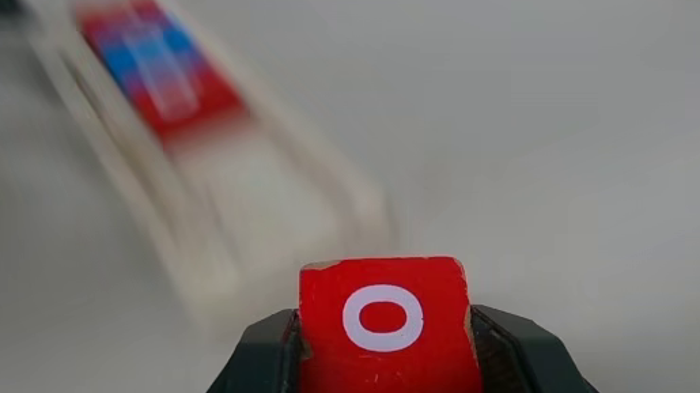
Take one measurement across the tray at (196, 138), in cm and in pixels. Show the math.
Real span ≈ 6.6 cm
Edges: (116, 187), (276, 91)
Span in pixels = √((276 - 116)² + (187 - 91)²) = 187 px
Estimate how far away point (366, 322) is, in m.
0.092
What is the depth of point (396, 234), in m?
0.150
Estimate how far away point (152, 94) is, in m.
0.194
